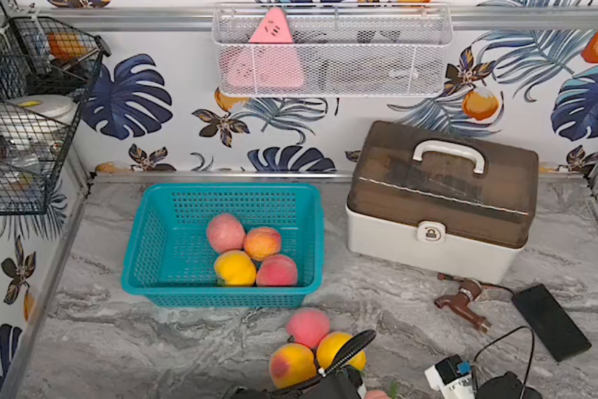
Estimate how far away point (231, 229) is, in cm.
106.0
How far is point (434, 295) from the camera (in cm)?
104.3
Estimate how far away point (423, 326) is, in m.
1.003
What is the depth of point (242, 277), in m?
1.000
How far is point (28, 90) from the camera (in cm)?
94.0
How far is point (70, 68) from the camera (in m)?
0.946
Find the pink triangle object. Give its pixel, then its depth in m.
(270, 59), 0.909 m
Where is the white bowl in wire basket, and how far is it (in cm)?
(27, 120), 81.1 cm
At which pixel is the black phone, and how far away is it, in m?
(559, 331), 0.982 m
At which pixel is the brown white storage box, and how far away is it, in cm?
(457, 202), 91.5 cm
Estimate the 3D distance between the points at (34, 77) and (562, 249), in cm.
107.5
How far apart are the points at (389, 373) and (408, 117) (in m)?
0.538
